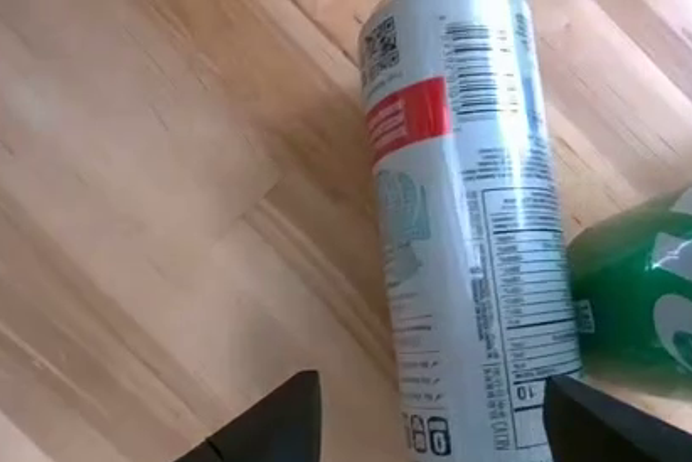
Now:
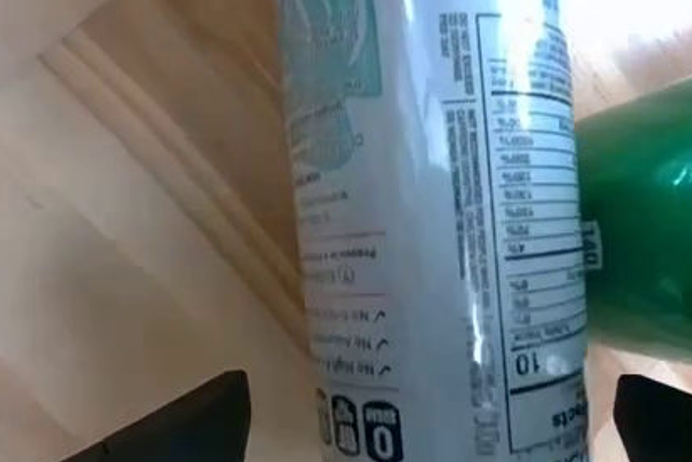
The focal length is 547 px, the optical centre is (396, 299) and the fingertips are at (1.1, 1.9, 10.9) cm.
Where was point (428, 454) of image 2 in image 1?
[465, 448]
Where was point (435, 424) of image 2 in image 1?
[468, 429]
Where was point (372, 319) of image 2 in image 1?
[430, 366]
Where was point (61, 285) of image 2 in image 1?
[250, 351]
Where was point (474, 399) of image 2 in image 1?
[491, 414]
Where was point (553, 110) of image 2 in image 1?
[539, 237]
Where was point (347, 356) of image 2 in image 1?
[417, 390]
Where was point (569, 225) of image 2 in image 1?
[554, 305]
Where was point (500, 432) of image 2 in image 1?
[509, 435]
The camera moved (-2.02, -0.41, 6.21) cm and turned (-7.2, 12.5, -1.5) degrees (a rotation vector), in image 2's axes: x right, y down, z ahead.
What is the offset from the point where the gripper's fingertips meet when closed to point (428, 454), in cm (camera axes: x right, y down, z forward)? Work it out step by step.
Same point in image 1: (465, 448)
Lens distortion: small
Without the rotation = (465, 448) rotated by (7.2, -12.5, 1.5) degrees = (342, 376)
Disparity in x = 342 - 428 = -86 px
Pixels from centre = 342 - 396 = -54 px
Depth = (focal length × move right - pixels from centre × move ahead) / disparity = (547 × (-2.02) - (-54) × 6.21) / (-86) = (-1104.94 - (-335.34)) / (-86) = -769.6 / (-86) = 8.9 cm
Right of the camera = (x - centre x) × depth / focal length = (428 - 396) × 8.9 / 547 = 0.5 cm
Down from the camera = (y - centre y) × depth / focal length = (454 - 299) × 8.9 / 547 = 2.5 cm
Offset = (right, down, depth) - fingertips = (0.5, 2.5, 8.9) - (1.1, 1.9, 10.9) = (-0.6, 0.6, -2.0) cm
Is that point where the fingertips would close? yes
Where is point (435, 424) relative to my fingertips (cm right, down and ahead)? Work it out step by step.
Same point in image 1: (468, 429)
Lens distortion: small
Without the rotation = (468, 429) rotated by (7.2, -12.5, 1.5) degrees = (345, 358)
Disparity in x = 345 - 435 = -90 px
Pixels from centre = 345 - 396 = -51 px
Depth = (focal length × move right - pixels from centre × move ahead) / disparity = (547 × (-2.02) - (-51) × 6.21) / (-90) = (-1104.94 - (-316.71)) / (-90) = -788.23 / (-90) = 8.8 cm
Right of the camera = (x - centre x) × depth / focal length = (435 - 396) × 8.8 / 547 = 0.6 cm
Down from the camera = (y - centre y) × depth / focal length = (424 - 299) × 8.8 / 547 = 2.0 cm
Offset = (right, down, depth) - fingertips = (0.6, 2.0, 8.8) - (1.1, 1.9, 10.9) = (-0.5, 0.1, -2.1) cm
Is that point where the fingertips would close? yes
